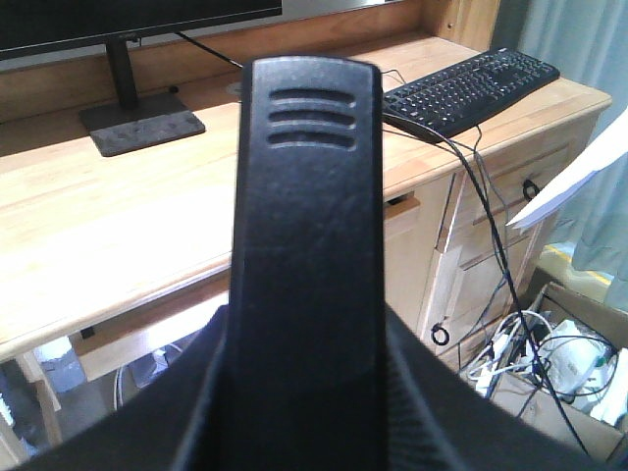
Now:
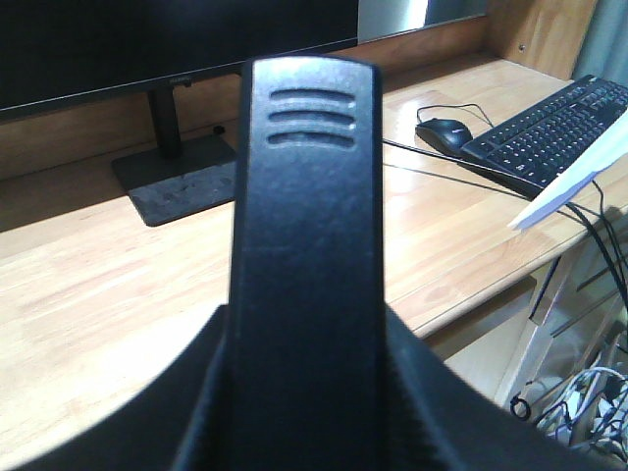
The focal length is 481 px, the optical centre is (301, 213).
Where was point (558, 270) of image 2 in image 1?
[450, 202]
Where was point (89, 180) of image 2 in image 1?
[60, 125]
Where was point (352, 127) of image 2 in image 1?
moved
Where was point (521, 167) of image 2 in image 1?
[415, 113]
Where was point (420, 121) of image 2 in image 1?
hidden
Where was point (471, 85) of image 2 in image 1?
[400, 57]
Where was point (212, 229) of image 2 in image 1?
[156, 158]
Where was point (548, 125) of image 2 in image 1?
[449, 83]
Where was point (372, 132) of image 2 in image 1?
moved
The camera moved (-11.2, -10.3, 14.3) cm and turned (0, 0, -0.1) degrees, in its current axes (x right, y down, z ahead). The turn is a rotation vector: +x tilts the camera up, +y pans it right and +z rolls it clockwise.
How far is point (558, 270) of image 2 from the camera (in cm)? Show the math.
Same point in image 1: (450, 202)
Lens distortion: small
Corrected for the turn = (450, 202) rotated by (0, 0, 0.1) degrees = (450, 202)
Disparity in x = 450 - 558 = -108 px
Pixels from centre = 450 - 301 = 149 px
Depth = (focal length * move right - pixels from centre * move ahead) / disparity = (481 * (-11.2) - 149 * 14.3) / (-108) = (-5387.2 - 2130.7) / (-108) = -7517.9 / (-108) = 69.6 cm
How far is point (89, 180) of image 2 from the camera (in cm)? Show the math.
Same point in image 1: (60, 125)
Lens distortion: small
Corrected for the turn = (60, 125) rotated by (0, 0, 0.1) degrees = (60, 125)
Disparity in y = 125 - 180 = -55 px
Pixels from centre = 125 - 213 = -88 px
Depth = (focal length * move down - pixels from centre * move ahead) / disparity = (481 * (-10.3) - (-88) * 14.3) / (-55) = (-4954.3 - (-1258.4)) / (-55) = -3695.9 / (-55) = 67.2 cm
